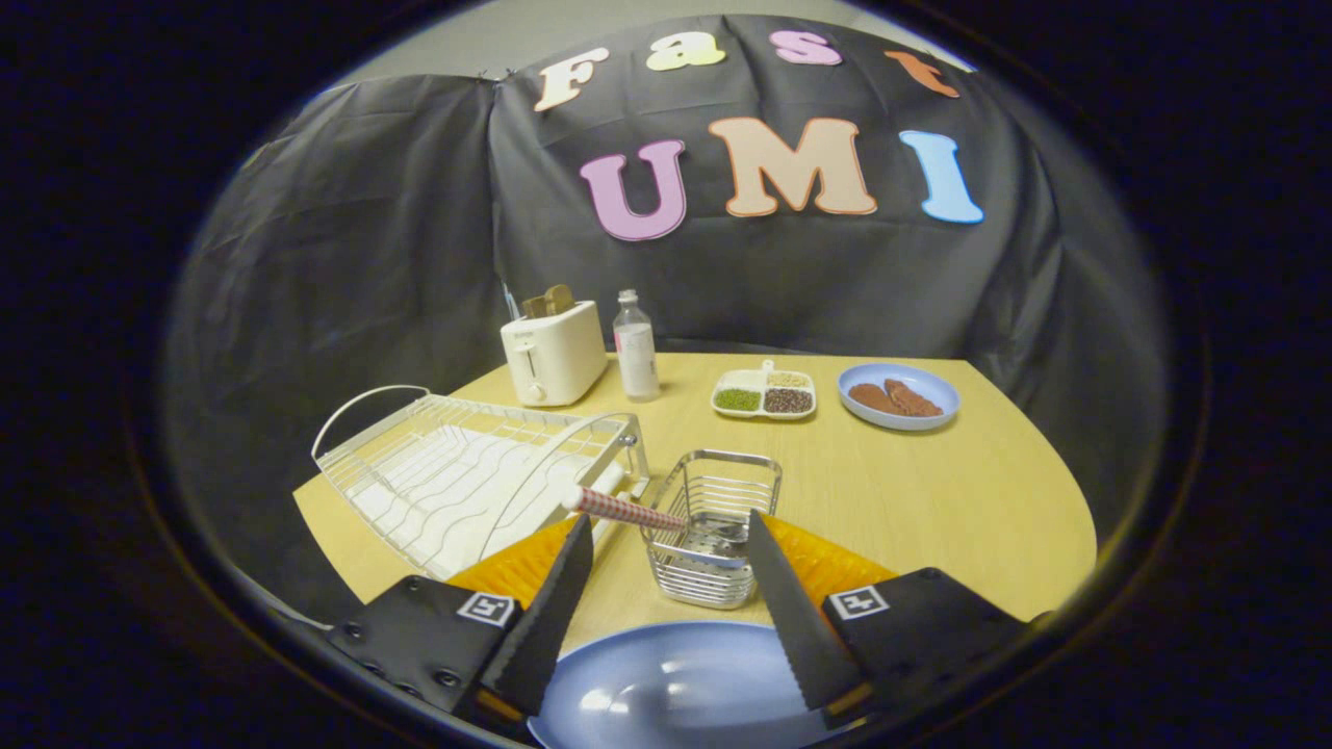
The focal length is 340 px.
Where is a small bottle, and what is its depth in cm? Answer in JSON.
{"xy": [631, 326], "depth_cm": 52.1}
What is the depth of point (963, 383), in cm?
47.2
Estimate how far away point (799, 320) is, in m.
0.764
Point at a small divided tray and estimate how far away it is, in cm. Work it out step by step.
Location: (765, 386)
Endpoints: (714, 389), (814, 389)
Apparent size = 814 − 714 = 100 px
Actual size ≈ 16.1 cm
Distance = focal length × actual size / apparent size = 340 × 16.1 / 100 = 54.7 cm
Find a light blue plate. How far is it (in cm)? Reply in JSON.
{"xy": [927, 383], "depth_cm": 46.5}
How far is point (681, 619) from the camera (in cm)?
20.9
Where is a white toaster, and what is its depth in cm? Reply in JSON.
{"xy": [557, 357], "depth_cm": 54.1}
